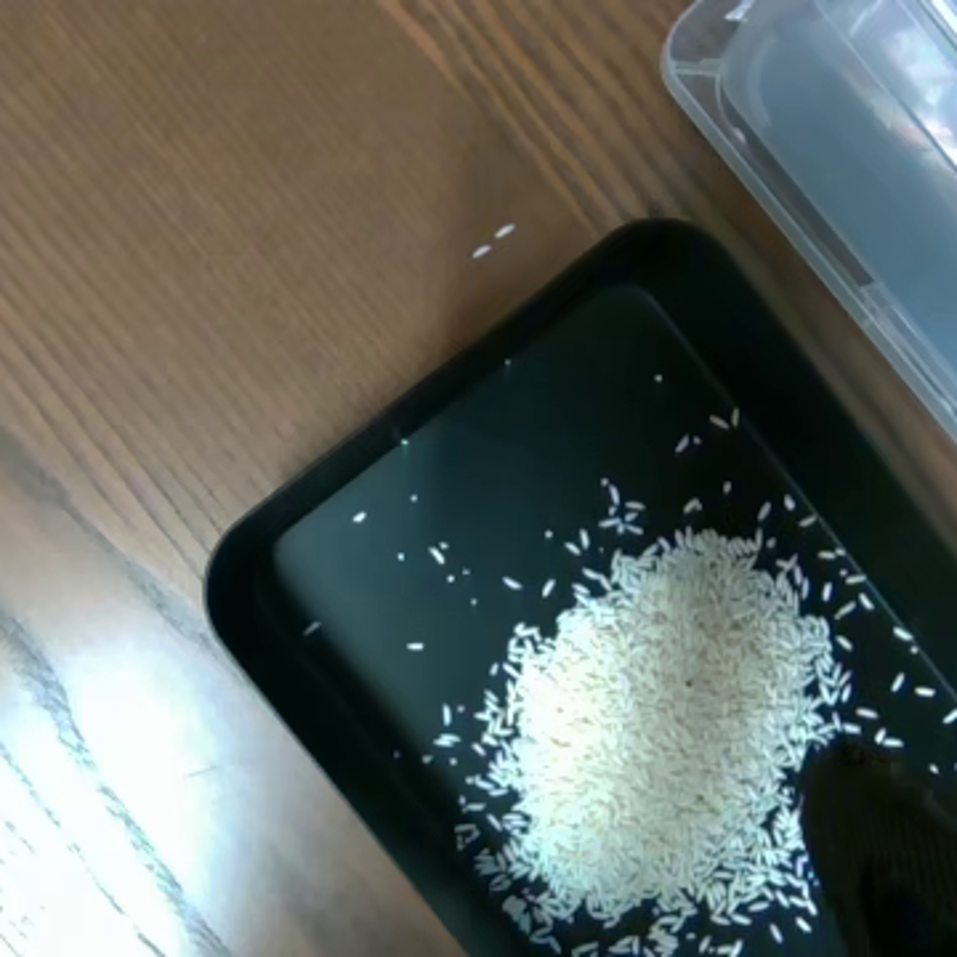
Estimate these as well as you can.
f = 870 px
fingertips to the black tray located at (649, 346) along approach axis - 21.0 centimetres
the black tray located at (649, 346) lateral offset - 8.9 centimetres to the right
